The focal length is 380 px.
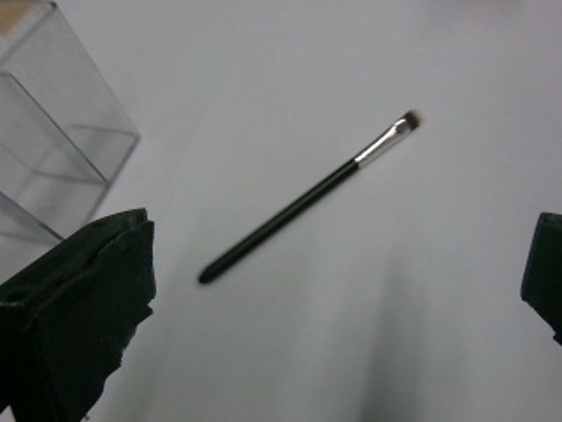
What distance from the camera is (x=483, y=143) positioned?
0.688 ft

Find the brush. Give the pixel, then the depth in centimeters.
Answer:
[308, 199], 20.3 centimeters

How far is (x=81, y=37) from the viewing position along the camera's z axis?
1.062 feet

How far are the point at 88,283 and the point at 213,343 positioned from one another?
0.377 feet

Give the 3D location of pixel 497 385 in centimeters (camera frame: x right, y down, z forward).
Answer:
(8.6, 6.9, 14.6)

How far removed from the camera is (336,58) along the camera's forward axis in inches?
10.48

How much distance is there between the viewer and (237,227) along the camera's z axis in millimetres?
203

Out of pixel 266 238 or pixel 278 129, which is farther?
pixel 278 129

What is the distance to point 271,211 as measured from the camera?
20.6cm

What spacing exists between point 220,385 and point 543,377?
0.131 metres

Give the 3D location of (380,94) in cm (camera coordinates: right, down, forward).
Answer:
(6.4, -7.5, 24.2)

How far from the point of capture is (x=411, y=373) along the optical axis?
6.02 inches

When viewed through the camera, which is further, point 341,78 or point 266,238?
point 341,78

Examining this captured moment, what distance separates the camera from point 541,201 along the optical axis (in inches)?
7.29

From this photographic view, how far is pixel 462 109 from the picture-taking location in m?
0.225

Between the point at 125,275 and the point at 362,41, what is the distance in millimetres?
254

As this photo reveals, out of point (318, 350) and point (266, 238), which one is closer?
point (318, 350)

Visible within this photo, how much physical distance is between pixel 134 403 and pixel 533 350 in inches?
6.61
